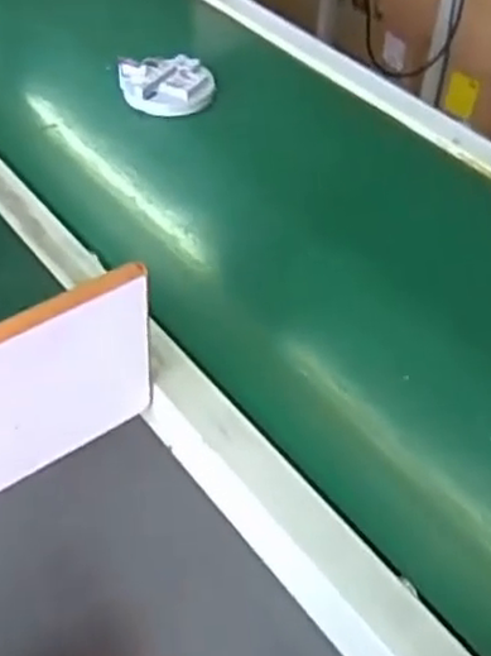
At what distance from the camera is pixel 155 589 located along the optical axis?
1.355 meters

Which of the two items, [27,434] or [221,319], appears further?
[221,319]

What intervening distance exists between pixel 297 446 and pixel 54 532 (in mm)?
467

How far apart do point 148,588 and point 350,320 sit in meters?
0.567

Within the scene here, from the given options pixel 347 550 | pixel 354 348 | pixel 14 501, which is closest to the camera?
pixel 347 550

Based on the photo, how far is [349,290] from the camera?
1433mm

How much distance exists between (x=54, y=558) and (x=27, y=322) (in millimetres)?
917

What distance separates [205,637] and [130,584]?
0.482 feet

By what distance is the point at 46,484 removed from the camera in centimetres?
132.9

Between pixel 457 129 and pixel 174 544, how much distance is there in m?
0.816

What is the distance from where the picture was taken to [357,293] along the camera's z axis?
1.419m

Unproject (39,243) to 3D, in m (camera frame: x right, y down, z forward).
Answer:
(-0.191, -0.078, 0.758)

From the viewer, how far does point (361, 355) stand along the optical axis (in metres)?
1.481

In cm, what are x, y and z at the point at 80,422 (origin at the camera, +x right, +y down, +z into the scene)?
(-12.2, 7.0, 60.7)

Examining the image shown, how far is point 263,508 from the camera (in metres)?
0.578

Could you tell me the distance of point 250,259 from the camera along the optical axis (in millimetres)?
1514

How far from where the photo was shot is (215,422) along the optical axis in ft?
2.019

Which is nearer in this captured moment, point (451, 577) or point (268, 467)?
point (268, 467)

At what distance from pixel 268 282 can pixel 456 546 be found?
21.49 inches

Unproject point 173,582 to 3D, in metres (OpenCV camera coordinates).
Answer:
(-0.118, 0.415, 1.361)

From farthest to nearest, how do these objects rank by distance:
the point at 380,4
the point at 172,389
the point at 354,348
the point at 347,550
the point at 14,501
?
the point at 380,4 → the point at 354,348 → the point at 14,501 → the point at 172,389 → the point at 347,550

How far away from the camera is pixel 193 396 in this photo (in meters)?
0.631

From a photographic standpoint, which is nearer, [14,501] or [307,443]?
[14,501]
